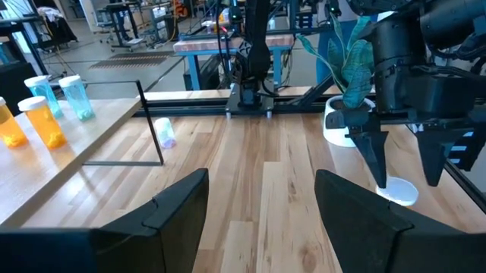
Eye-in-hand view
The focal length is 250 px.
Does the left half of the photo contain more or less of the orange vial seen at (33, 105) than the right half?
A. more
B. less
A.
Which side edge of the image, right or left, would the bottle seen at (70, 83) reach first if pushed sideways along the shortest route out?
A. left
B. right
A.
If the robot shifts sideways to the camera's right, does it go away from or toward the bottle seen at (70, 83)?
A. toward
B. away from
B.
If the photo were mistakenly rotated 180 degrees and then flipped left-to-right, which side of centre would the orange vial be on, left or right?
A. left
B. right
A.
